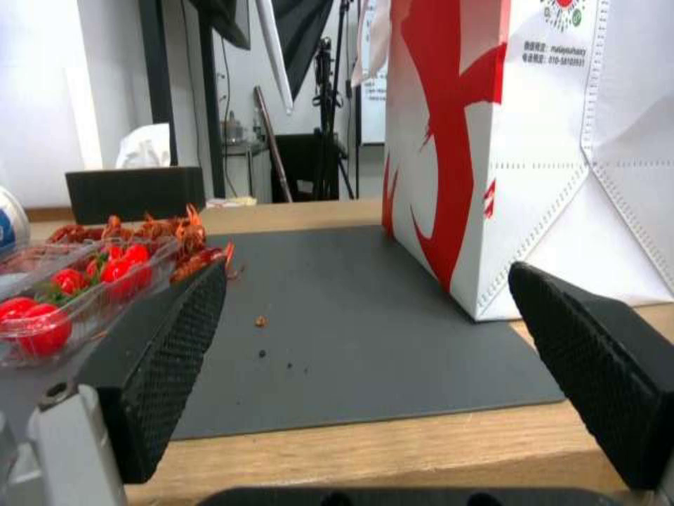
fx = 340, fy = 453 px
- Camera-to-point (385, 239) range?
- Approximately 49.6 centimeters.
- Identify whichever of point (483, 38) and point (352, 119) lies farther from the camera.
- It would be point (352, 119).
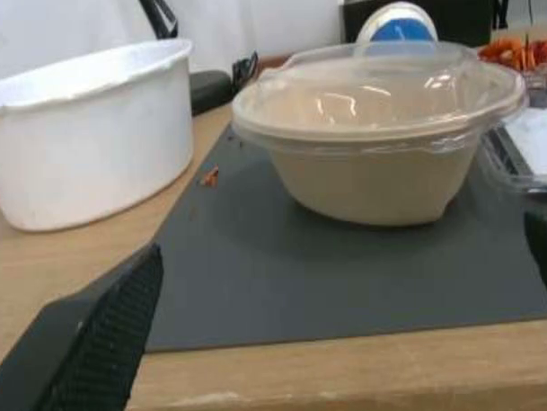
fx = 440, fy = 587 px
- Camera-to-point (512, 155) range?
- Approximately 29.9 centimeters.
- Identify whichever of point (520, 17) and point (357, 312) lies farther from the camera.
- It would be point (520, 17).
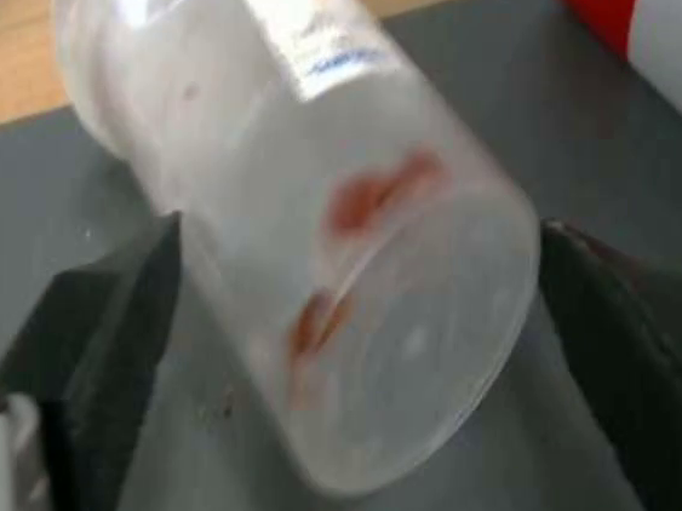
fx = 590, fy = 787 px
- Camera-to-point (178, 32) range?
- Approximately 15.2 centimeters.
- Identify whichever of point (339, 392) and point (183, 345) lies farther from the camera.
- It would be point (183, 345).
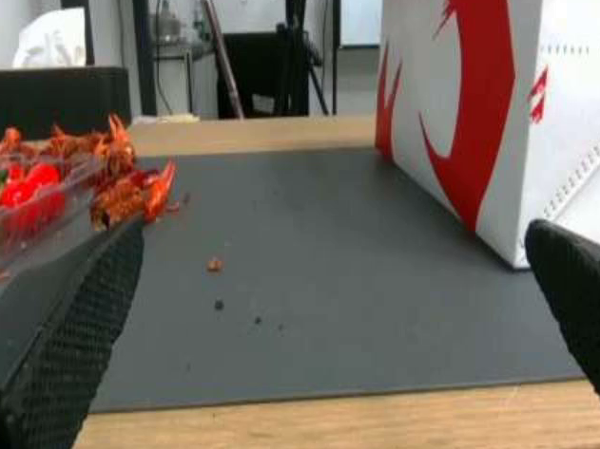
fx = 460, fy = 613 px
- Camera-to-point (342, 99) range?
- Approximately 280.9 centimeters.
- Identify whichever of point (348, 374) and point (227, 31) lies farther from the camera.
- It would be point (227, 31).
